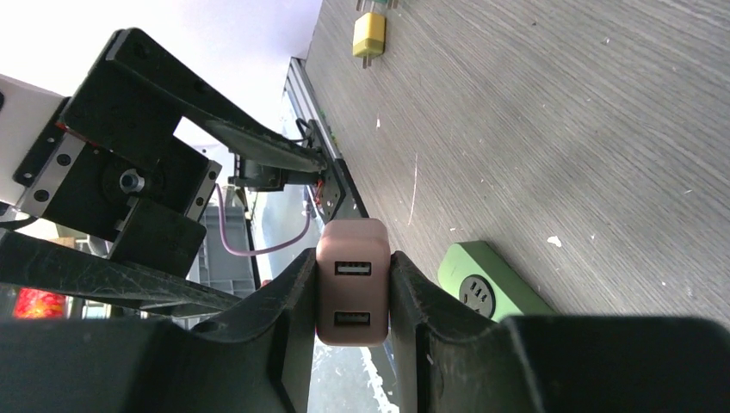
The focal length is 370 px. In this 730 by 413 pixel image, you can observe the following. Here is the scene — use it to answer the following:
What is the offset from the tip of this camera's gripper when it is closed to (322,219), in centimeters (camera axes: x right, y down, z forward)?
(-6.2, -0.3, 48.4)

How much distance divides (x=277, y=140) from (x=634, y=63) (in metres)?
0.210

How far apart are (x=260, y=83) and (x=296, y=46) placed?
11.6 cm

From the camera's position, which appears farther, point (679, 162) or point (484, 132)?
point (484, 132)

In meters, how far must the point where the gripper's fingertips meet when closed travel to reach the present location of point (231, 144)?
0.120

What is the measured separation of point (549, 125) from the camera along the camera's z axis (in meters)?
0.261

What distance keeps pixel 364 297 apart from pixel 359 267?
1.0 cm

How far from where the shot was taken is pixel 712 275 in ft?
0.599

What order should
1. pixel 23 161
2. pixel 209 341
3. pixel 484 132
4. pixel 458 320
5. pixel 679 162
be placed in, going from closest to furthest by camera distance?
pixel 209 341 < pixel 458 320 < pixel 23 161 < pixel 679 162 < pixel 484 132

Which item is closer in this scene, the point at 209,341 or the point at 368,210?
the point at 209,341

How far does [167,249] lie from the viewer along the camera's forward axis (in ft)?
0.725

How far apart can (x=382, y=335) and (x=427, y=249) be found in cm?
26.8

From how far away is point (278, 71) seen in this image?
821 mm

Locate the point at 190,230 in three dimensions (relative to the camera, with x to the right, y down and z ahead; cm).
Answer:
(-10.6, 1.2, 23.1)

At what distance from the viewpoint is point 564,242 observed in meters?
0.252

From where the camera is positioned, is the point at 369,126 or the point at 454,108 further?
the point at 369,126

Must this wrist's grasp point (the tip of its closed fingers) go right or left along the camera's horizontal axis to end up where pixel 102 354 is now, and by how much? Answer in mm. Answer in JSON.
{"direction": "left", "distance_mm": 19}

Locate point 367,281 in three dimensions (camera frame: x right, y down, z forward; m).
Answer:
(0.002, 0.024, 0.124)

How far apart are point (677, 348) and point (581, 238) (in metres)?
0.240

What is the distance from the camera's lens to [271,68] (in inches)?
31.91

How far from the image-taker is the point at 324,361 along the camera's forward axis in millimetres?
639

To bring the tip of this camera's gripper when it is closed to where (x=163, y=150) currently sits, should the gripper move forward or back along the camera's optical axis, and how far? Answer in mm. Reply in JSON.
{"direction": "forward", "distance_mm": 61}

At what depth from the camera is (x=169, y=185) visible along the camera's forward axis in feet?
0.752

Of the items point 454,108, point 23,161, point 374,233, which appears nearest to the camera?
point 374,233

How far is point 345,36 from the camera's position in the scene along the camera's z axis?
0.562 meters

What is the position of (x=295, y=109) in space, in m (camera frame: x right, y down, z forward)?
(-0.135, -0.212, 0.777)

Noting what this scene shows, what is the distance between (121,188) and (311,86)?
0.567 meters
